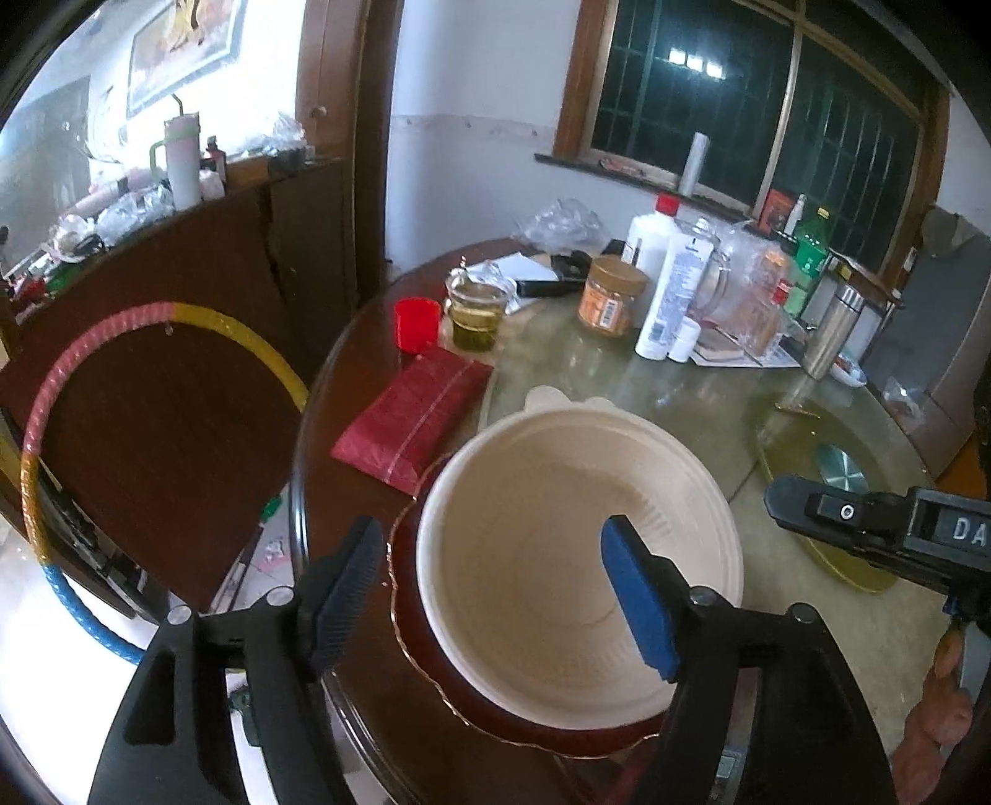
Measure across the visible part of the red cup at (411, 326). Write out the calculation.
Physical span ≈ 5.0 cm
Edges: (394, 326), (438, 326)
Span in pixels = 438 - 394 = 44 px
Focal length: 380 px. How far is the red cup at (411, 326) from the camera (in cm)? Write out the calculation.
Distance from the camera = focal length * physical span / span in pixels = 380 * 5.0 / 44 = 43.2 cm
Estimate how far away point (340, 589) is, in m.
0.082
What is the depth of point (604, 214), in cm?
140.8
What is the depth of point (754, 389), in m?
0.438
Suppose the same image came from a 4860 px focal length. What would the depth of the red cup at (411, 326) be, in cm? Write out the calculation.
Distance from the camera = focal length * physical span / span in pixels = 4860 * 5.0 / 44 = 552.3 cm
